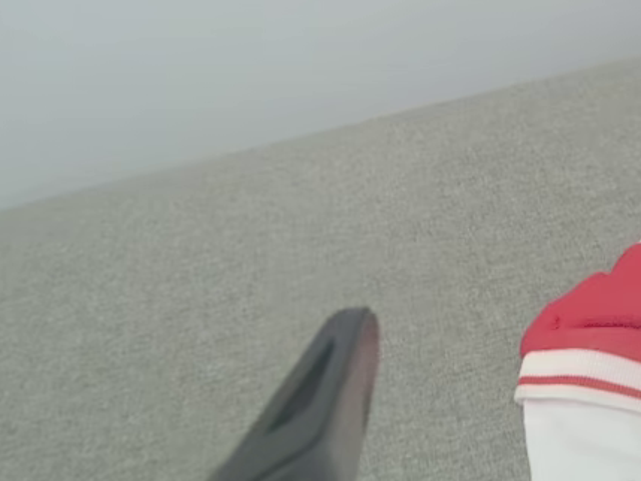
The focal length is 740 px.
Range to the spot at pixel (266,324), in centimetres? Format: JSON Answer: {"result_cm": 29.5}
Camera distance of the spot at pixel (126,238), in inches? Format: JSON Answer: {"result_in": 15.4}
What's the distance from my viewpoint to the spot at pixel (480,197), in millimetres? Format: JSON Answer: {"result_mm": 323}
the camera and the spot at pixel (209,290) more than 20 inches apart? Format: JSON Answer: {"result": false}
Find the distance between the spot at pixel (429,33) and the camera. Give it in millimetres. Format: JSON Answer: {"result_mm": 591}
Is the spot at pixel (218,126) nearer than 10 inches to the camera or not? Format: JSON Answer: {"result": false}
